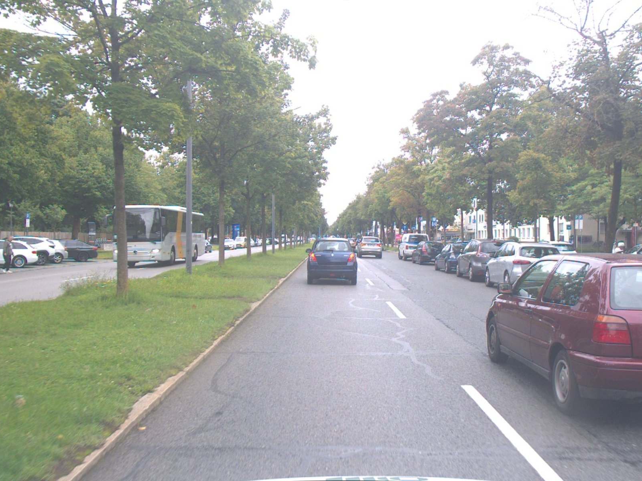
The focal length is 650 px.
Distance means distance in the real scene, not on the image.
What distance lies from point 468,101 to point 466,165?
126 inches

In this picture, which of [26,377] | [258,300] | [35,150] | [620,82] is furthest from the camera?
[35,150]

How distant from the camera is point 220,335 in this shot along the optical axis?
9.52 metres

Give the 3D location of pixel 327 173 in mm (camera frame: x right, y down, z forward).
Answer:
(385, -4011, 40824)

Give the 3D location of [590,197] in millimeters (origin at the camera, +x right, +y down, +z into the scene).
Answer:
(23541, -3633, 55925)

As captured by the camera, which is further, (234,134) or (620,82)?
(234,134)

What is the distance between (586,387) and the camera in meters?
5.36

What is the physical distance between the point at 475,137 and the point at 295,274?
14019mm

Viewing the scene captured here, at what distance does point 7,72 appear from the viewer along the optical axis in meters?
10.2

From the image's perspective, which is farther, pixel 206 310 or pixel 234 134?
pixel 234 134

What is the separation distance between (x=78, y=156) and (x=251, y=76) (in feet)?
164

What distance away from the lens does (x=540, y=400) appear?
613 centimetres

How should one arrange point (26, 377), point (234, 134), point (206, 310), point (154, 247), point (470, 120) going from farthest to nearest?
point (154, 247)
point (470, 120)
point (234, 134)
point (206, 310)
point (26, 377)

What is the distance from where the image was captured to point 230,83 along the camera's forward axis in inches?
569

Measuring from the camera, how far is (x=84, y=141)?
58573 mm

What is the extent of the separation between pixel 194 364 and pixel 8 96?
8.27 meters

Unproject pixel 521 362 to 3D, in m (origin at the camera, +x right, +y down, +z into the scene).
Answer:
(2.26, 1.31, 7.24)

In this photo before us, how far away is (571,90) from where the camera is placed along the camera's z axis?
19.2 metres

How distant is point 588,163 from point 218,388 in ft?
54.9

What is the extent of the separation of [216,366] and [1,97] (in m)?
5.82

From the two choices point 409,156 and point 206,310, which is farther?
point 409,156

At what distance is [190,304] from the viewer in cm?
1210

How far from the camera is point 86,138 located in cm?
6153
